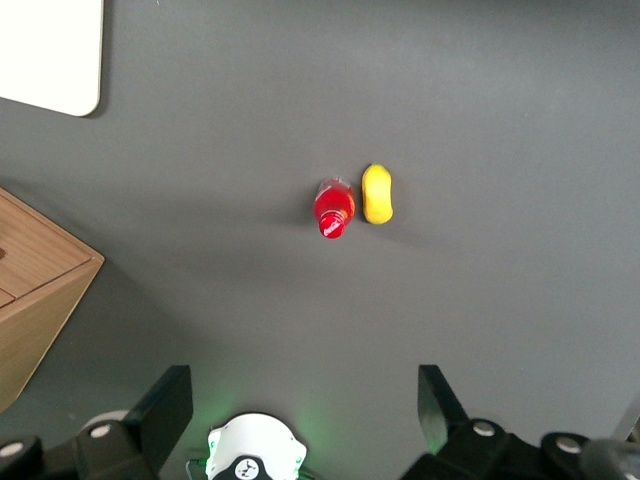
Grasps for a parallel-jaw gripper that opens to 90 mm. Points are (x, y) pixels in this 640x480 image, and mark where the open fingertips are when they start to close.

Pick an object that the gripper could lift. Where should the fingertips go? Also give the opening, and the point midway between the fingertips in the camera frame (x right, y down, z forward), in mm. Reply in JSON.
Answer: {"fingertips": [[311, 212], [354, 215]], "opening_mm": 49, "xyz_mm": [9, -30, 434]}

